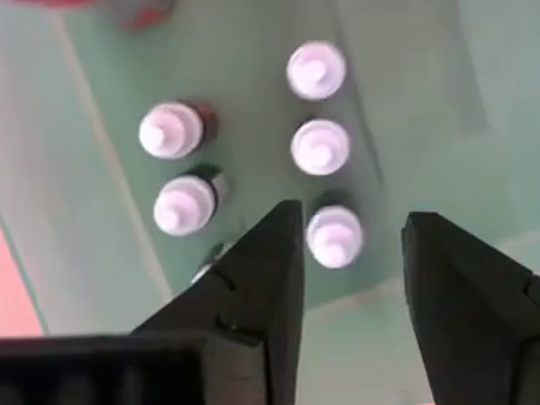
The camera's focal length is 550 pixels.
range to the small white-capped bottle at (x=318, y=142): 16.4 cm
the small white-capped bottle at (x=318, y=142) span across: 1.8 cm
